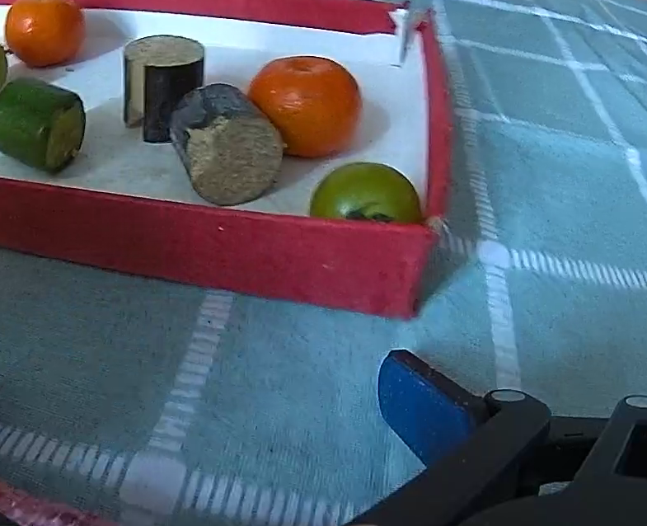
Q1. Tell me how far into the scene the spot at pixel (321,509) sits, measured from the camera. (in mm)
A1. 136 millimetres.

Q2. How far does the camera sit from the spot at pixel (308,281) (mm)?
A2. 175 millimetres.

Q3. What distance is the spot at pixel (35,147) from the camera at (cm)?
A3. 20.0 centimetres.

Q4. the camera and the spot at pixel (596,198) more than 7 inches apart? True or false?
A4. True.

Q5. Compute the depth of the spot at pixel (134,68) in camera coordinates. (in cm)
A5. 22.3 centimetres.

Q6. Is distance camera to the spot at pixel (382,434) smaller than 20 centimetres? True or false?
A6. True.

